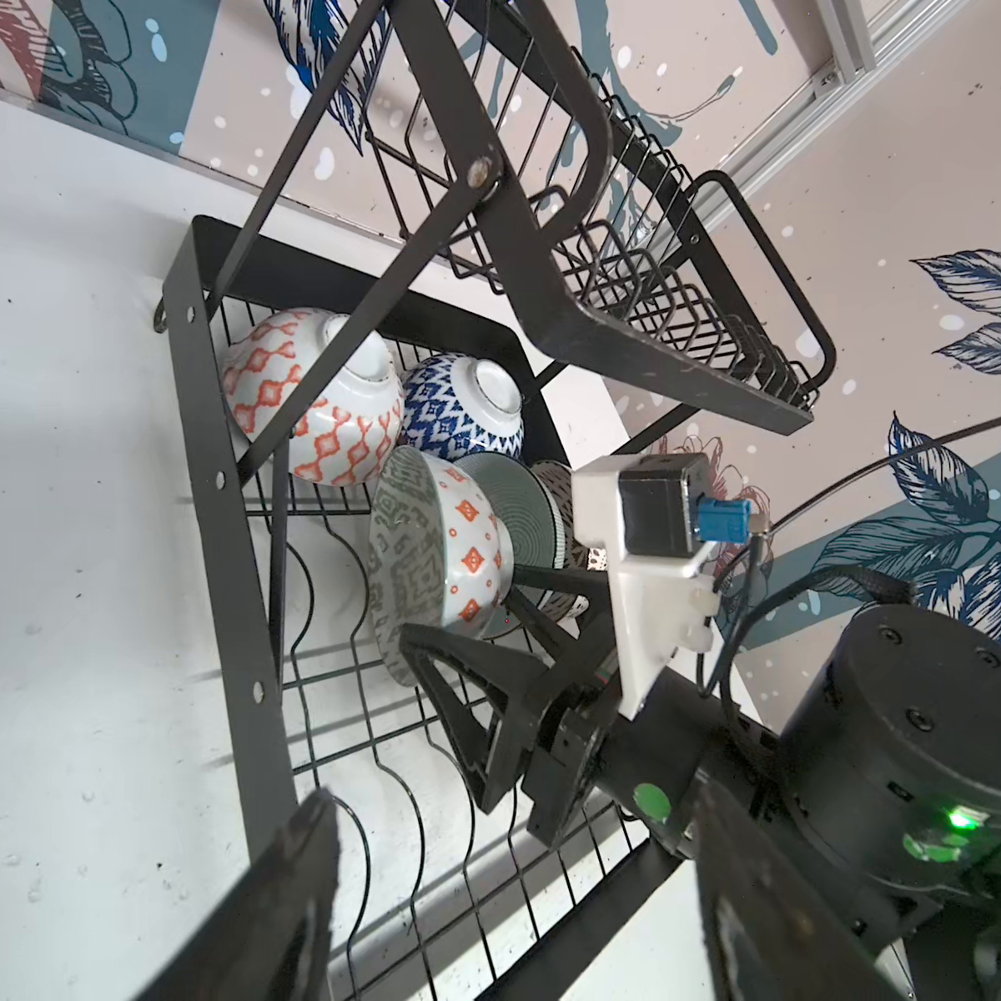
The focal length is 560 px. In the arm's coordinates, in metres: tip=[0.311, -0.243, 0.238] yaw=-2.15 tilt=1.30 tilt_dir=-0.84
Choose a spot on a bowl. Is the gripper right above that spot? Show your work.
Bowl: at (341, 443)
Where the gripper would land: (127, 932)
Error right in the picture ≈ 0.010 m
Error up in the picture ≈ 0.213 m
Picture right, in the arm's axes = (cos(yaw), sin(yaw)) = (cos(-2.15), sin(-2.15)) = (-0.547, -0.837)
Picture up, in the arm's axes = (-sin(yaw), cos(yaw)) = (0.837, -0.547)
Move = error right × picture right + error up × picture up = 0.010 × (-0.547, -0.837) + 0.213 × (0.837, -0.547) = (0.173, -0.125) m
New position = tip + move = (0.311, -0.243) + (0.173, -0.125) = (0.484, -0.368) m
Distance to move = √(0.173² + (-0.125)²) = 0.213 m
Lined up (within 0.02 m)? 0.213 ≥ 0.02, so no
